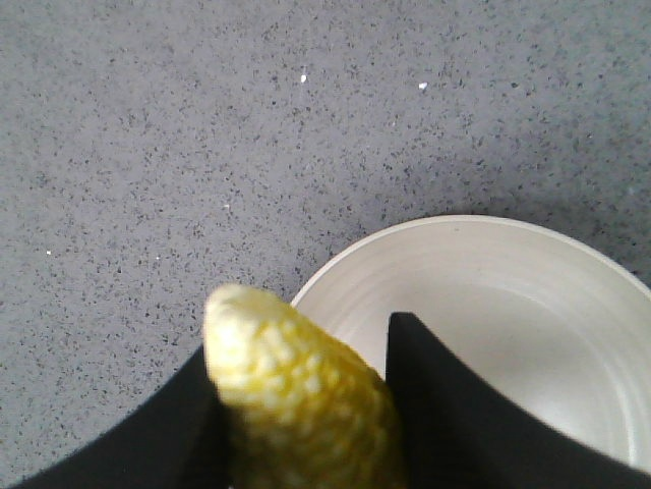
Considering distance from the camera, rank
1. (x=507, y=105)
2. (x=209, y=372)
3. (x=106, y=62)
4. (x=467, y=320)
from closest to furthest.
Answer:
(x=209, y=372) → (x=467, y=320) → (x=507, y=105) → (x=106, y=62)

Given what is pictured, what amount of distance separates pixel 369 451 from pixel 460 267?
16.6 cm

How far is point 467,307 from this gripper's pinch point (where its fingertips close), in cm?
14.9

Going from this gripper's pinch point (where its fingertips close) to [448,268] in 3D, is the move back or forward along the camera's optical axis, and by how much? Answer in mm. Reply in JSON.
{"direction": "forward", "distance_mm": 130}

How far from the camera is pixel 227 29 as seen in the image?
0.350m

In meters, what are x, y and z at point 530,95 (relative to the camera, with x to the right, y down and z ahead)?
(0.115, -0.068, 0.270)

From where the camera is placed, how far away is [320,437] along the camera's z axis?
0.294 ft

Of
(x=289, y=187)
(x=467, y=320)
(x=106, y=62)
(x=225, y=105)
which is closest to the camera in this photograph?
(x=467, y=320)

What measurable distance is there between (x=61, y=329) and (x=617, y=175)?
1.112 ft

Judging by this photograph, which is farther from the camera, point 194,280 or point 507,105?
point 194,280

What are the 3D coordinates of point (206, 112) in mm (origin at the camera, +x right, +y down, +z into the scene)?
(-71, -74, 339)

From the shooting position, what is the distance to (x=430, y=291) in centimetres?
25.4

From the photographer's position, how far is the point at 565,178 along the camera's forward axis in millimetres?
253

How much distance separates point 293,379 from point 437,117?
0.224 metres

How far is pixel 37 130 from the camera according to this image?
15.21 inches

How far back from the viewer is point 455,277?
0.821ft

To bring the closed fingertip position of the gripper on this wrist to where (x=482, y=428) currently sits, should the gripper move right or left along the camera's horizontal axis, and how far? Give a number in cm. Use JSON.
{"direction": "right", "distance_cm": 2.4}

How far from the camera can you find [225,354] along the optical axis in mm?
94

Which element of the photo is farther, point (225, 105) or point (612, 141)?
point (225, 105)

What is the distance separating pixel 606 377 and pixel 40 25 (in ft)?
1.506

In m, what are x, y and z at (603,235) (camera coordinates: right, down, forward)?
(0.138, 0.006, 0.242)

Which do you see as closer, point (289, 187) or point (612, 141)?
point (612, 141)

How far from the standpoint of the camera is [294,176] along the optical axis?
11.97 inches

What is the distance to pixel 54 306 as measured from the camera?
34.3 centimetres

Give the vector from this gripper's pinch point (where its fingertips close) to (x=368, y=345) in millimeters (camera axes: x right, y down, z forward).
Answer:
(28, 32, 138)

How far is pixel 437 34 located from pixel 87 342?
28.9cm

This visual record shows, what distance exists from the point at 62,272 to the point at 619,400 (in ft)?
1.089
